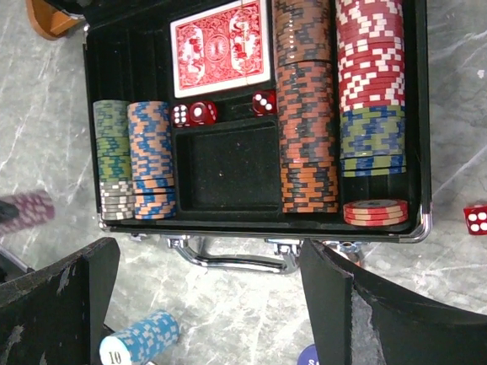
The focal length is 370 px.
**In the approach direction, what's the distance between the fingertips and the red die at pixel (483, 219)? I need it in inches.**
2.1

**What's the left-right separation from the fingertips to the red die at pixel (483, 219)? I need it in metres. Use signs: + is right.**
0.165

